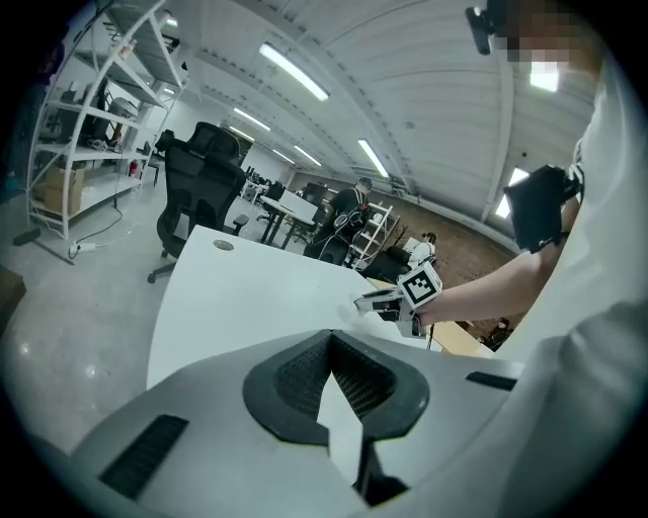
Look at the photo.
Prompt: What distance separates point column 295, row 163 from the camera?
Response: About 5.02 metres from the camera.

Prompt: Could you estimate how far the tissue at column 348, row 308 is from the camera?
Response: Close to 0.44 metres.

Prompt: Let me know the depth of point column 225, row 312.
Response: About 0.20 metres from the camera.

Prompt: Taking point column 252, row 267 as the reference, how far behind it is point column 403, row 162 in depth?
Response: by 2.57 metres

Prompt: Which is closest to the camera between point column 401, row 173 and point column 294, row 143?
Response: Point column 401, row 173, it seems.

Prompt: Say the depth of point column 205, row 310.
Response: About 0.18 metres from the camera.

